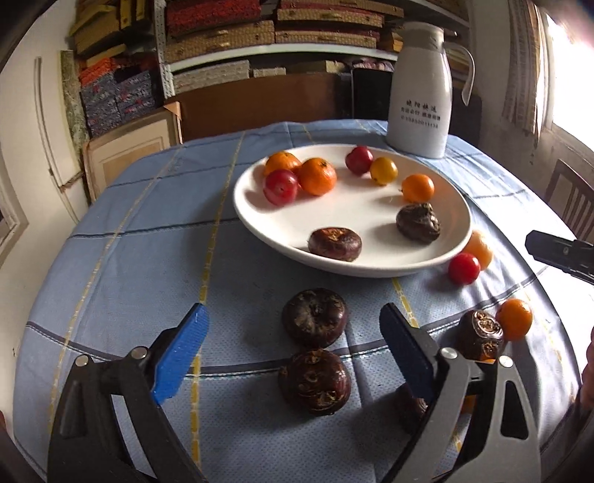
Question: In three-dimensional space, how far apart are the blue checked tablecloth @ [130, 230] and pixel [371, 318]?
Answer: 11.7 in

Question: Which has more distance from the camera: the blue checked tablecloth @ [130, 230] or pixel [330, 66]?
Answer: Pixel [330, 66]

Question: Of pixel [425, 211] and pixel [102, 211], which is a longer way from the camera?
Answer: Pixel [102, 211]

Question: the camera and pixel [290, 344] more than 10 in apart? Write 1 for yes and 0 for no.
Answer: 0

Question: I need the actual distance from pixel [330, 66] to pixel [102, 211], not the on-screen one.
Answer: 47.3 in

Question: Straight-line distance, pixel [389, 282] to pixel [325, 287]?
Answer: 2.1 in

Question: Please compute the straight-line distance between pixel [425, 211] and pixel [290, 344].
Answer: 6.4 in

